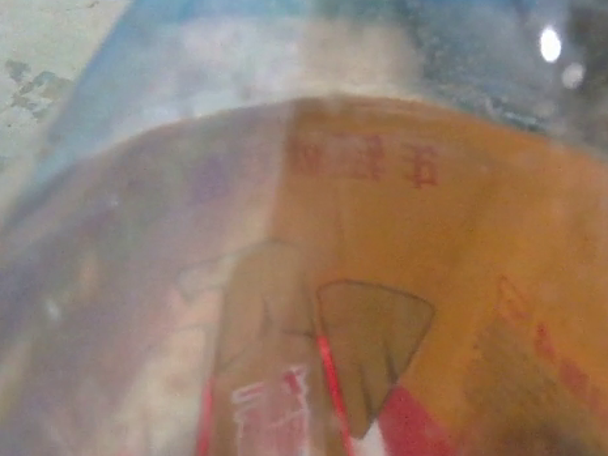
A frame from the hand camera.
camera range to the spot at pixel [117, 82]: 33.3 cm
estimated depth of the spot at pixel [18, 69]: 35.0 cm
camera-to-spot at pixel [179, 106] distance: 30.7 cm
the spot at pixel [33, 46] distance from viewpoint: 37.7 cm
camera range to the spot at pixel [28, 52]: 36.9 cm
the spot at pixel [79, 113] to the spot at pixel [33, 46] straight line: 11.0 cm
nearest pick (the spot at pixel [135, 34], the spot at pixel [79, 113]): the spot at pixel [79, 113]
